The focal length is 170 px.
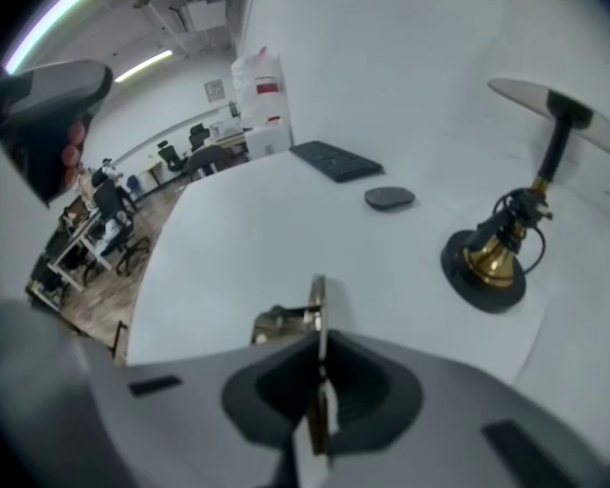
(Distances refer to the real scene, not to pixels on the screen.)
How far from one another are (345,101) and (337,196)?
35.5 cm

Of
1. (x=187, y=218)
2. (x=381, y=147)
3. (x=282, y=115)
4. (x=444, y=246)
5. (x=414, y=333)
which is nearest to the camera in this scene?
(x=414, y=333)

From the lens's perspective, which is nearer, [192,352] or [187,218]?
[192,352]

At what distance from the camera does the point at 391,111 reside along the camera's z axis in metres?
0.281

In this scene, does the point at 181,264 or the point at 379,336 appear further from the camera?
the point at 181,264

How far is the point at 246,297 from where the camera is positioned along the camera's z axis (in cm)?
20.3

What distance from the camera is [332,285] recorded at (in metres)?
0.194

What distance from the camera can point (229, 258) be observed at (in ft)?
0.857

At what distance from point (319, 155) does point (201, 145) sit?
3.901 metres

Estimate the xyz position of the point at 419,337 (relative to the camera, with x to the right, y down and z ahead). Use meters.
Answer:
(0.115, 0.096, 0.127)

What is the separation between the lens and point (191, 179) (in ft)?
5.287

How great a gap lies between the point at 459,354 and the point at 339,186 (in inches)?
14.93

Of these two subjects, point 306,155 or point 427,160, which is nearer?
point 427,160

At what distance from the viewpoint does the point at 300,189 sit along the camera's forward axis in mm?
399

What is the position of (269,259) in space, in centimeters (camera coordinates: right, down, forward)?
(-5.4, 2.3, 24.4)

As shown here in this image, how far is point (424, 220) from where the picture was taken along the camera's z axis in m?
0.244

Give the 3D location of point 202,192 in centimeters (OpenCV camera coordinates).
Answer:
(-36.4, -18.2, 53.0)

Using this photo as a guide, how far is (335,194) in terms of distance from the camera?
0.352 meters

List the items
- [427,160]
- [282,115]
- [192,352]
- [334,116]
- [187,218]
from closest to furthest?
1. [192,352]
2. [427,160]
3. [187,218]
4. [334,116]
5. [282,115]

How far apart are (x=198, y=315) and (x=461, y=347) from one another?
0.317 meters

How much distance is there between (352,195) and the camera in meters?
0.337

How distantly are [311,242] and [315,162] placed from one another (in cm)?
34.1

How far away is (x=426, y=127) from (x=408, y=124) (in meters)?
0.046
